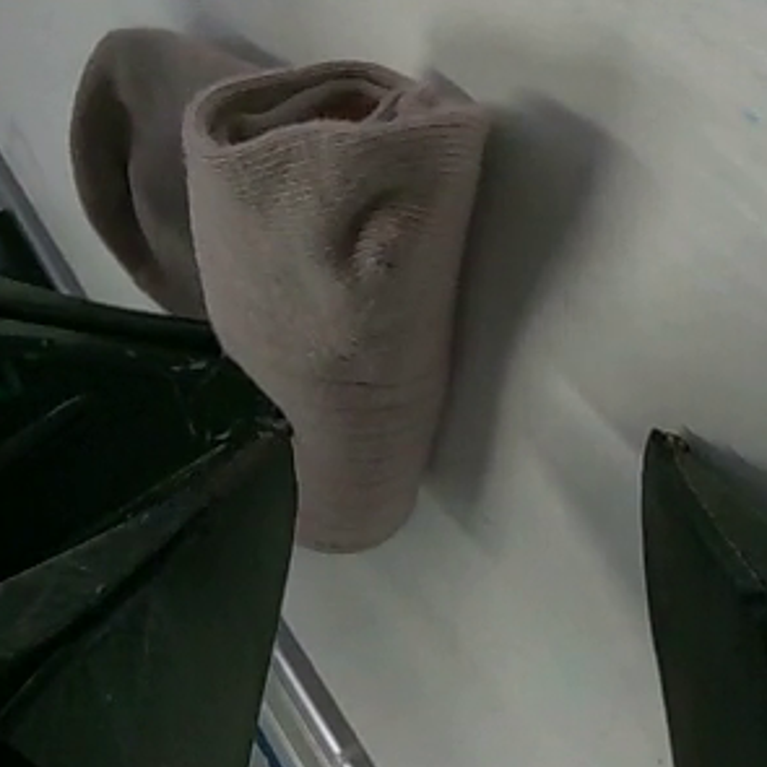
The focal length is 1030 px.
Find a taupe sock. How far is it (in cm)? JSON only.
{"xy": [334, 172], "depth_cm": 14.0}
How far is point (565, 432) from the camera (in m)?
0.168
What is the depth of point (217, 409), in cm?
18.3
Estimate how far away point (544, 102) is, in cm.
14.7
